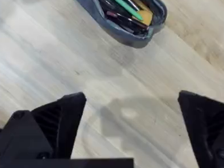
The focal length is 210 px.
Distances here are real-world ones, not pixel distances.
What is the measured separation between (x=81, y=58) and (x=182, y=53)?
0.227m

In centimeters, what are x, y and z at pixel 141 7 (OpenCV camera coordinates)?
(6.3, -16.3, 43.7)

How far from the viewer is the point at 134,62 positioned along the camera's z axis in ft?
1.518

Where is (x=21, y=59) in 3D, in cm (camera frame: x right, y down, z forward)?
(-19.8, -5.3, 47.4)

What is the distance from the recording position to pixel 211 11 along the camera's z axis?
457 millimetres

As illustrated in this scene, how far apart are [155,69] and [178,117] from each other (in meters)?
0.120

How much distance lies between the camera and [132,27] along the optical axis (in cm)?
43.0

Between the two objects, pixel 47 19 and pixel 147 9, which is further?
pixel 47 19

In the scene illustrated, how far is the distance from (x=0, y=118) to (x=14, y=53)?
0.473ft

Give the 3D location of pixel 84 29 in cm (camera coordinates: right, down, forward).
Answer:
(-6.1, -12.1, 46.9)

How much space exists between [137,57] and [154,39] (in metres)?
0.057

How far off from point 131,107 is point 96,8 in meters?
0.218

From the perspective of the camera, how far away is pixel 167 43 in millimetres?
460

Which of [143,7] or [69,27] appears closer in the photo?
[143,7]

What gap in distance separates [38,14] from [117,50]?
0.192 metres

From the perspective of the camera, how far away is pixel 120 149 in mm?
460

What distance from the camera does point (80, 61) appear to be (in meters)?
0.468

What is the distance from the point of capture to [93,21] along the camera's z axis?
1.538 ft

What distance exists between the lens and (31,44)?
47.4cm

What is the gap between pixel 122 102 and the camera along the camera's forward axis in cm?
46.2

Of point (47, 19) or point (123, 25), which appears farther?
point (47, 19)
